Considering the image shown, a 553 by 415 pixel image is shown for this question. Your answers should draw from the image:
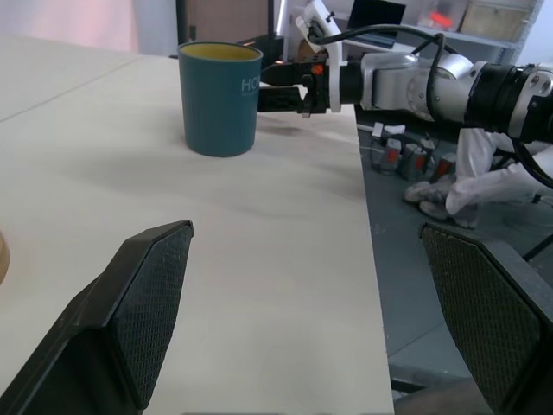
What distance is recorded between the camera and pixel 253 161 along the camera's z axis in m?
0.36

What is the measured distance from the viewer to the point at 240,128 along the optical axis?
341 mm

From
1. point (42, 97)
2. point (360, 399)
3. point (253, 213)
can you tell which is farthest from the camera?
point (42, 97)

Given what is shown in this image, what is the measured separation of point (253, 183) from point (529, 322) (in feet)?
0.91

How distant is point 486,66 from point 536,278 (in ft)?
1.06

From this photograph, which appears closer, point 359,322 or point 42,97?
point 359,322

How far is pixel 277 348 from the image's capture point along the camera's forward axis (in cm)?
19.0

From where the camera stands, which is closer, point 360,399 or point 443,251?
point 443,251

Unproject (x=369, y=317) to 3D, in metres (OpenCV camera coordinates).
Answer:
(0.059, 0.069, 0.216)

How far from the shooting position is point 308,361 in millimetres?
186

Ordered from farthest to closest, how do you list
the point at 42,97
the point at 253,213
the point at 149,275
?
the point at 42,97 → the point at 253,213 → the point at 149,275

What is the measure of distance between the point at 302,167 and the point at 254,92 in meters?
0.09

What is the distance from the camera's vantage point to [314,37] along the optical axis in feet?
1.23

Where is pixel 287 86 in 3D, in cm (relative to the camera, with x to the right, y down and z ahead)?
(1.3, -14.3, 39.7)

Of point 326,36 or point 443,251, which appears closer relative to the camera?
point 443,251

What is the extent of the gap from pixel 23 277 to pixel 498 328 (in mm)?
245

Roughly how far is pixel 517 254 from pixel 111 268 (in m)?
0.09

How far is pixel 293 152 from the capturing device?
0.38 m

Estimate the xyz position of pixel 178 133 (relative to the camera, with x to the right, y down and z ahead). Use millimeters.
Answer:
(-113, -87, 392)

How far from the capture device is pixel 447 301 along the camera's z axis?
87 millimetres

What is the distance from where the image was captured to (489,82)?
309 mm

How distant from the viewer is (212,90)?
0.32m
